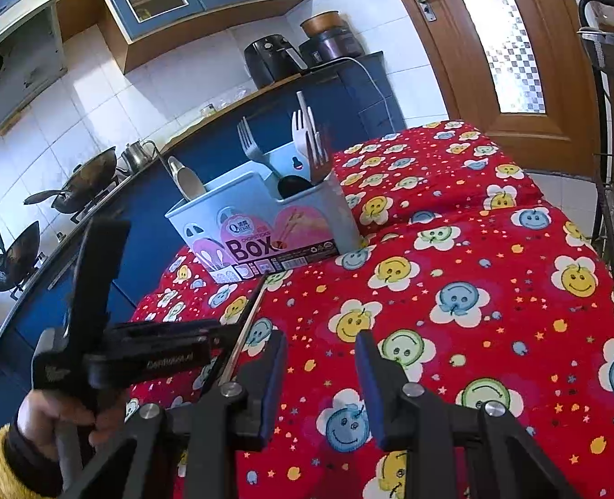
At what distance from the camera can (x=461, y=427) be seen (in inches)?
2.35

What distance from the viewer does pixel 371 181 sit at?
13.77 inches

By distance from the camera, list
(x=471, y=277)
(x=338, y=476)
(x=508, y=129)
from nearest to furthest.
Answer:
(x=338, y=476)
(x=471, y=277)
(x=508, y=129)

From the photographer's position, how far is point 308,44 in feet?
4.005

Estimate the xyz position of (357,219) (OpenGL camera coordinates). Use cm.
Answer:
(5.6, 3.4, -30.7)

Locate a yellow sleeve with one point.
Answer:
[6, 488]

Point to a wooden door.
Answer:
(478, 42)

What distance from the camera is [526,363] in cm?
10.2

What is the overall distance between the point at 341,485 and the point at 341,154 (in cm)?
51.8

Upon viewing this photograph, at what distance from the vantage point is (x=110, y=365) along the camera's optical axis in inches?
4.52

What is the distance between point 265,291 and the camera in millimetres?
272

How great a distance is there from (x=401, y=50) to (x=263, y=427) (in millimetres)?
1648

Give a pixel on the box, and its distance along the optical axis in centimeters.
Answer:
(264, 234), 26.8 centimeters

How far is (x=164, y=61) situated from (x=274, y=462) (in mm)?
1598

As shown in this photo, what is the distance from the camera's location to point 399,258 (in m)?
0.216

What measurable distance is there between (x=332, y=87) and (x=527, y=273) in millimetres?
1218

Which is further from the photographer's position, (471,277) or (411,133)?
(411,133)

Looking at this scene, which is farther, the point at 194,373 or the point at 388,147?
the point at 388,147

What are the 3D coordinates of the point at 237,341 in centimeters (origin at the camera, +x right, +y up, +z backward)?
(-6.1, -7.8, -22.7)

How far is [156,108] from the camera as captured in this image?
1.091m
